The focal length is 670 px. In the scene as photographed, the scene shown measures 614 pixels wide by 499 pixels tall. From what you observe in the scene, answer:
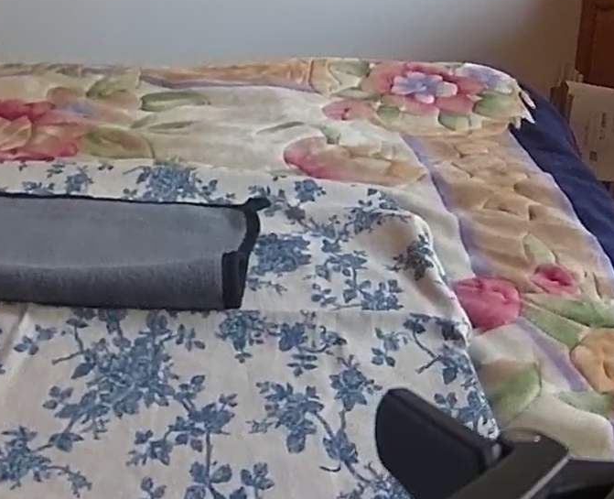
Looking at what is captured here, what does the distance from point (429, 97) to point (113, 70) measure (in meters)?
0.486

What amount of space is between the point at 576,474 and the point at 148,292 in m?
0.375

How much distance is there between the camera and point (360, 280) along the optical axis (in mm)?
512

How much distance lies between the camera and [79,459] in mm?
314

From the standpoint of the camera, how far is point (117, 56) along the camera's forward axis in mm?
1735

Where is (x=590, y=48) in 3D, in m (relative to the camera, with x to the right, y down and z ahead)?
(0.815, -0.537, 1.723)

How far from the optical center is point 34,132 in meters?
0.808

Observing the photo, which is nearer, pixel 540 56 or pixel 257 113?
pixel 257 113

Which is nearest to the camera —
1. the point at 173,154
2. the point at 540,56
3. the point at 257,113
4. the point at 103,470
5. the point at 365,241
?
the point at 103,470

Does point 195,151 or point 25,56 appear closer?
point 195,151

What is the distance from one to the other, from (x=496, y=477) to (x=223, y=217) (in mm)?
493

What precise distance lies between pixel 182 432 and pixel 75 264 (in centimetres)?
18.5

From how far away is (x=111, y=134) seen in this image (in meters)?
0.823

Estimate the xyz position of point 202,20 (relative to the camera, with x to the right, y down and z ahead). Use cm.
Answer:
(-26.0, -60.5, 171.0)

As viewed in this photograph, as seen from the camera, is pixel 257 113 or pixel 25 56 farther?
pixel 25 56

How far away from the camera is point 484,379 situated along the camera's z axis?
44.6 centimetres

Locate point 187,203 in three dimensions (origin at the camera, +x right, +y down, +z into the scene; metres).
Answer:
(-0.108, -0.041, 0.604)

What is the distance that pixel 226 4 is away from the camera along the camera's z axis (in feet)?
5.563

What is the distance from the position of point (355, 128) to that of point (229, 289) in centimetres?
50.4

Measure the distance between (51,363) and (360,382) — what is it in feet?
0.607

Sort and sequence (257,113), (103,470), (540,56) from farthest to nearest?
1. (540,56)
2. (257,113)
3. (103,470)

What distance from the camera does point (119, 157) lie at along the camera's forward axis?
0.773 m

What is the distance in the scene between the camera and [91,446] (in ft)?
1.061
